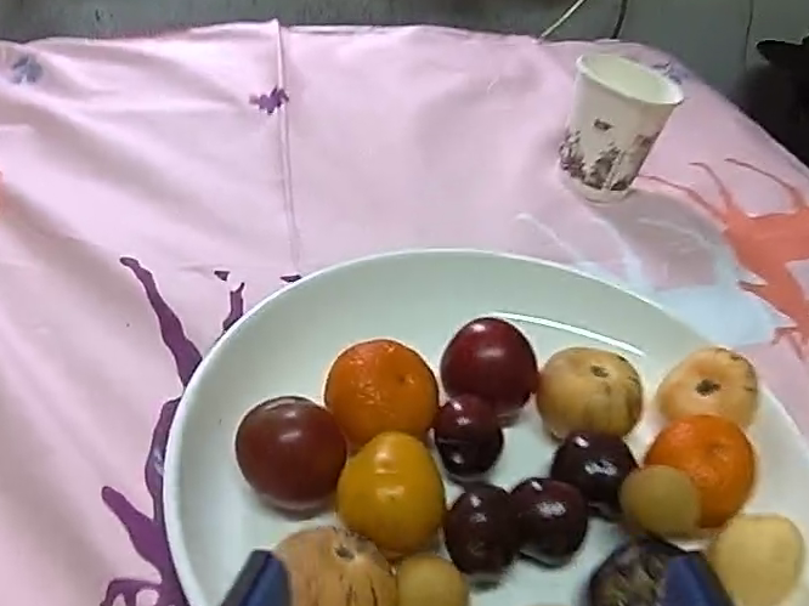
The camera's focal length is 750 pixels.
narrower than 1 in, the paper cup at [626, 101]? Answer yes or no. No
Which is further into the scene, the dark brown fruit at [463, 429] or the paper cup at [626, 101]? paper cup
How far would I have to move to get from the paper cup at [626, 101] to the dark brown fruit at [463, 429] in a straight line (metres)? 0.260
